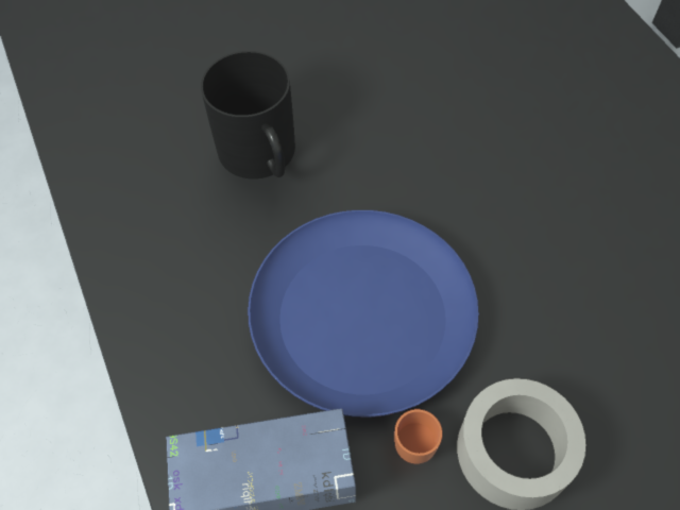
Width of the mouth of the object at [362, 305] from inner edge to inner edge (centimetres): 22.8 cm
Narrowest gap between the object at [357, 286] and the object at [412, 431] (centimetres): 0.4 cm
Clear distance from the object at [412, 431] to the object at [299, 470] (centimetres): 4.5 cm
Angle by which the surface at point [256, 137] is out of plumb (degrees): 0°
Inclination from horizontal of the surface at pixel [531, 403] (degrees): 90°
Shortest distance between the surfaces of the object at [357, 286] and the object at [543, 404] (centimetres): 3.0 cm
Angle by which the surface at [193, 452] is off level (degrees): 0°
